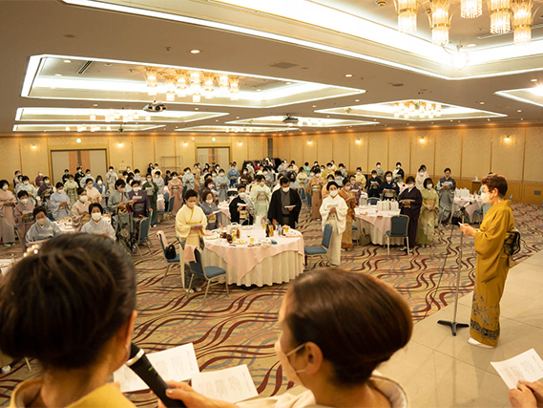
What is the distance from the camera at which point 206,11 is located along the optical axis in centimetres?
415

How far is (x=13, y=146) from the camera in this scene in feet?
65.0

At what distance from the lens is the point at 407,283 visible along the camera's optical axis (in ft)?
23.2

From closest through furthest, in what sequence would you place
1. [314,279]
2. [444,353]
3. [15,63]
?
[314,279]
[444,353]
[15,63]

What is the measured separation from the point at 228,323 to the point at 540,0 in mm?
5872

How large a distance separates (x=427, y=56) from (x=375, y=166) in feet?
56.2

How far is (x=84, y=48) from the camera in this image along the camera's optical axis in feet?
16.3

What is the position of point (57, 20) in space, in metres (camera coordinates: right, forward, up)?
(-2.16, 3.87, 1.85)

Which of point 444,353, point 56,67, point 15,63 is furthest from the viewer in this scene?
point 56,67

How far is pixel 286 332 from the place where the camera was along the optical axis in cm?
92

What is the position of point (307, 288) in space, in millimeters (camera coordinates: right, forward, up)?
(84, 895, -195)

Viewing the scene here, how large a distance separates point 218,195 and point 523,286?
9950mm

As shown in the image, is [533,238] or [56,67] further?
[533,238]

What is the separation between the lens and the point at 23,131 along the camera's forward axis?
18.9 meters

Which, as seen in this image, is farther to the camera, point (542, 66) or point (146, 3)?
point (542, 66)

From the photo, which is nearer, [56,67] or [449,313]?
[449,313]

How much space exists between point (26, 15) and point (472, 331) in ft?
19.8

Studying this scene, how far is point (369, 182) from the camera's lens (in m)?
13.4

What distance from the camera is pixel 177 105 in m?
11.0

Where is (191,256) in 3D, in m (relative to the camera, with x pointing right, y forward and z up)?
(-1.32, 6.32, -0.86)

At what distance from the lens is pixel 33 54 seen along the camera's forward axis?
16.8ft

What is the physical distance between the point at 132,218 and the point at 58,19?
5.71 meters

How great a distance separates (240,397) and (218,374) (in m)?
0.17
